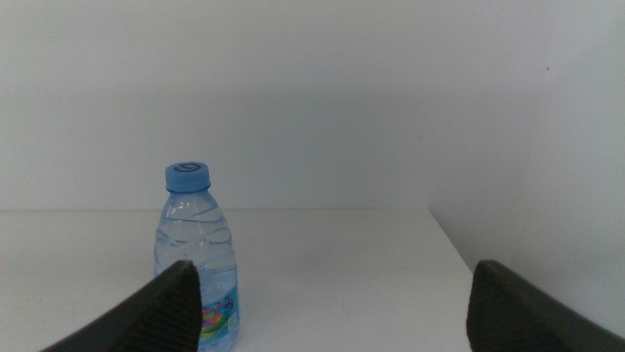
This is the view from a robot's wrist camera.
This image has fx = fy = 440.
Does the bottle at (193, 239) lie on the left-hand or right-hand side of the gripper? Relative to the end effector, the bottle at (193, 239) falls on the left.
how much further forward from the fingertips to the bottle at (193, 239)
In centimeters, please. Measured along the approach axis, the fingertips are short of the bottle at (193, 239) by 18.7 centimeters.
